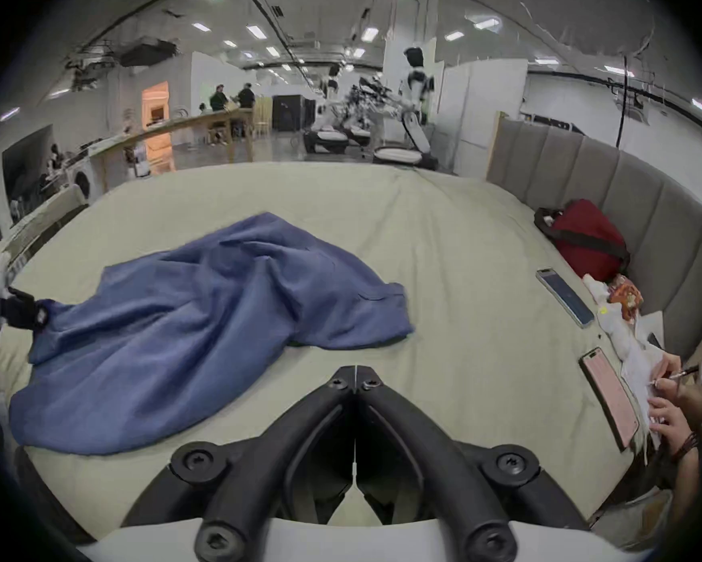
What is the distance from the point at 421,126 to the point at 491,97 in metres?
1.050

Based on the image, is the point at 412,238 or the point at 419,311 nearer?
the point at 419,311

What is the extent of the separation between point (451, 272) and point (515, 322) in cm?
11.9

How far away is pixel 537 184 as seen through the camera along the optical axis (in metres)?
0.591

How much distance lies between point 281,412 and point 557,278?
507 millimetres

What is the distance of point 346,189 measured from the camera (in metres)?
0.580

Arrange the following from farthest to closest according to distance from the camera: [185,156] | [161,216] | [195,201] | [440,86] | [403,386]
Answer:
1. [185,156]
2. [440,86]
3. [195,201]
4. [161,216]
5. [403,386]

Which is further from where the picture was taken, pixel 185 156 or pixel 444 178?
pixel 185 156

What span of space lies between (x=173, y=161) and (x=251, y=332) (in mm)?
5981

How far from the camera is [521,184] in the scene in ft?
2.214

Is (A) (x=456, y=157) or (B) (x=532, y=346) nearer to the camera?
(B) (x=532, y=346)

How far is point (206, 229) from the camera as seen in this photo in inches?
14.57

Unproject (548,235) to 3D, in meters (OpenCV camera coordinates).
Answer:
(0.550, -0.122, 0.467)

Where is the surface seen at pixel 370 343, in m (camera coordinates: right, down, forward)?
(0.019, 0.061, 0.214)

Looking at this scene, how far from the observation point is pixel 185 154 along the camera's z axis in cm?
421.8

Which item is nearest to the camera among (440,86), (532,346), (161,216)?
(532,346)

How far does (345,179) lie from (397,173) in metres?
0.252

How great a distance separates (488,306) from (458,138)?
10.772 feet

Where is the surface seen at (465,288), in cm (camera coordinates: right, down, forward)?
(15.9, 1.2, 29.2)

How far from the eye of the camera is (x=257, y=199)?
49.2 cm

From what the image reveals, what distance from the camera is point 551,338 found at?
22.5cm

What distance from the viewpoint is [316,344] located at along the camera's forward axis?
0.212m

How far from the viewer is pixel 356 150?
3.664 meters
